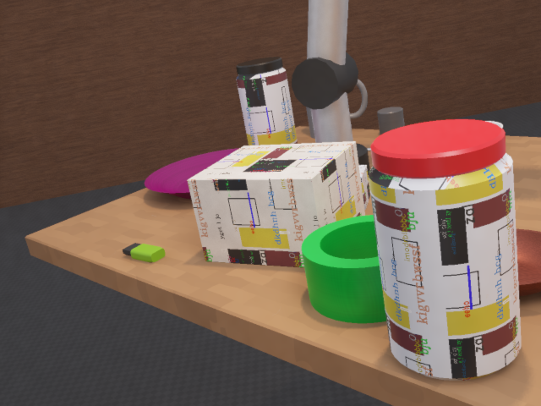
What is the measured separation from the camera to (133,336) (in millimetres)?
2323

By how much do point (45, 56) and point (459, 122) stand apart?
406.0cm

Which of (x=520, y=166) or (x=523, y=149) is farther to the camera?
(x=523, y=149)

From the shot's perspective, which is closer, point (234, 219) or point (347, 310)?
point (347, 310)

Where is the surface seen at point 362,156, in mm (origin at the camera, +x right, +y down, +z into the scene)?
(119, -61, 821)

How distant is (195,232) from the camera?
0.748m

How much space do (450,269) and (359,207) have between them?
0.976ft

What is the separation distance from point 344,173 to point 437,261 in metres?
0.266

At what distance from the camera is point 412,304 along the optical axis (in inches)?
15.59

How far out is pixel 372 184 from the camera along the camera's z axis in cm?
39.6

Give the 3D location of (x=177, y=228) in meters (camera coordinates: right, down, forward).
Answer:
(-0.114, 0.031, 0.770)

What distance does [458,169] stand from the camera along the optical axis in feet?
1.176

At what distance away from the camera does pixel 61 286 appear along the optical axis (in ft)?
9.429

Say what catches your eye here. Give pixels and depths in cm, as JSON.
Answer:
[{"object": "cylinder", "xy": [390, 118], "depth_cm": 98.5}]

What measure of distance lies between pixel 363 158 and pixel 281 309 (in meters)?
0.344

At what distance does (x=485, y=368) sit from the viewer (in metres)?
0.399

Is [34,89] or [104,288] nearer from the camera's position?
[104,288]

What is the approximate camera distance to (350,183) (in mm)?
647
